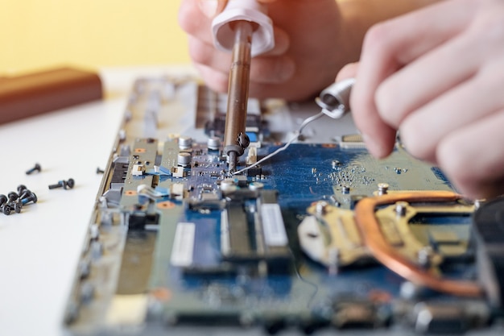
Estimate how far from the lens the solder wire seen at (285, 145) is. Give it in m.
0.482 meters
